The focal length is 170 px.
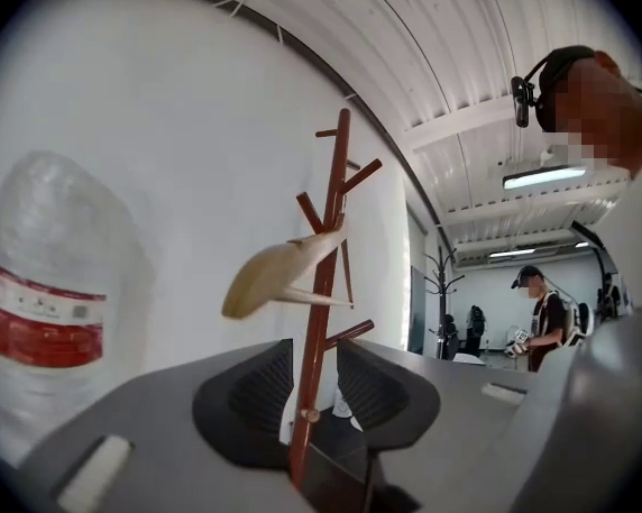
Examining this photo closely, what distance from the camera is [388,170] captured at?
1348 mm

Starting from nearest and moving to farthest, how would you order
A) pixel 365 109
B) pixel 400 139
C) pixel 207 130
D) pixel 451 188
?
pixel 207 130, pixel 365 109, pixel 400 139, pixel 451 188

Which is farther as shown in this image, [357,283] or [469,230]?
[469,230]

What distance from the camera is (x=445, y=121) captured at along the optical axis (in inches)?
43.86

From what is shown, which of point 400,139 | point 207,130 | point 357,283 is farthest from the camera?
point 400,139

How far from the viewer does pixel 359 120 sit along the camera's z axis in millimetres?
1124

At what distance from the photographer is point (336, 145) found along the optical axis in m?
0.357

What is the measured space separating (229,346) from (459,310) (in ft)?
16.547

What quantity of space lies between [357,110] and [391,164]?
566 millimetres

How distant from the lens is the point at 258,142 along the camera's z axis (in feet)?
1.688

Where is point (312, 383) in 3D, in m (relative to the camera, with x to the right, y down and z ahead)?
(-0.012, 0.195, 0.224)

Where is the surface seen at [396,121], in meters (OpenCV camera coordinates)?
(0.720, -1.278, 1.295)

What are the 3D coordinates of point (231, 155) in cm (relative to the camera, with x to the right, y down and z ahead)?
(-27.5, -31.6, 44.6)

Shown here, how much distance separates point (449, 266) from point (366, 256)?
4051 millimetres

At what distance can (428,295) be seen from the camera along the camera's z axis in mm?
2501

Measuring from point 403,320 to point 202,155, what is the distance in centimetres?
146.8

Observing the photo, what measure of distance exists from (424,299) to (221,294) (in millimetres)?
2820

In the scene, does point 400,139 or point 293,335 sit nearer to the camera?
point 293,335

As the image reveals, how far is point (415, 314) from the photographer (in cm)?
205.4

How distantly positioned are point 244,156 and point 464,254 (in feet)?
16.847

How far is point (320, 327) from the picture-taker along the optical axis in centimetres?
25.0

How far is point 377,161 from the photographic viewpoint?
0.917 ft

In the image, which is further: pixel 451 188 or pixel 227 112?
pixel 451 188
